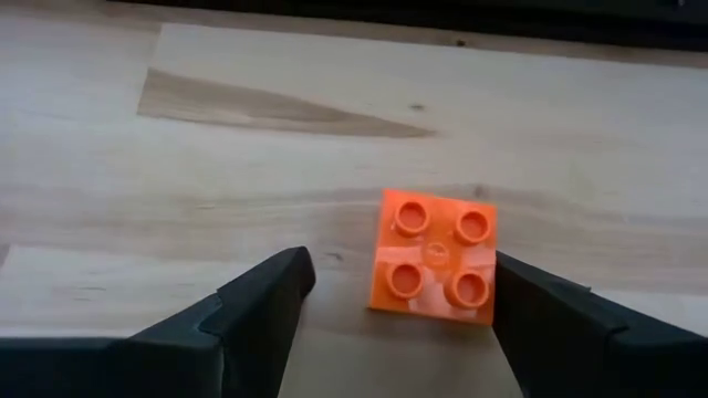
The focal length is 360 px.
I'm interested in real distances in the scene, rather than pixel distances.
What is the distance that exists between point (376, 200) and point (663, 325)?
0.078 m

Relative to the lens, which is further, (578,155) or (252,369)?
(578,155)

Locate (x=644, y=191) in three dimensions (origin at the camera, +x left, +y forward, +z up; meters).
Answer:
(-0.098, 0.124, 0.003)

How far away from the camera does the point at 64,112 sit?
0.127 metres

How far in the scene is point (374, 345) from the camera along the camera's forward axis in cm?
10.6

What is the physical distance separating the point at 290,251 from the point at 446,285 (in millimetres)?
44

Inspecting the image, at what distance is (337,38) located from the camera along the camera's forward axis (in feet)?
0.461

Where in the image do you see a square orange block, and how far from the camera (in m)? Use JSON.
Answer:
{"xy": [435, 257], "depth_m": 0.095}

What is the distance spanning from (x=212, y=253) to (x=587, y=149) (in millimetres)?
134

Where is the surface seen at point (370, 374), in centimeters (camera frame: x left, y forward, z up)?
(-0.3, 10.4, -5.0)

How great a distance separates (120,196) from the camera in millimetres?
118

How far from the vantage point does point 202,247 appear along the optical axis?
0.114m

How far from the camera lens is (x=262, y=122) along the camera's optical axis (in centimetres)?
12.8

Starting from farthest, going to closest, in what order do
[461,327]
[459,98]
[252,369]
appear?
1. [459,98]
2. [461,327]
3. [252,369]

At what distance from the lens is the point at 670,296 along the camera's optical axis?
0.370 feet

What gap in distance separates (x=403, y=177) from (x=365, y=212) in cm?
1.8

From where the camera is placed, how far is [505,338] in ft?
0.297

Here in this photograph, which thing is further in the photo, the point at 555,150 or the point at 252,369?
the point at 555,150
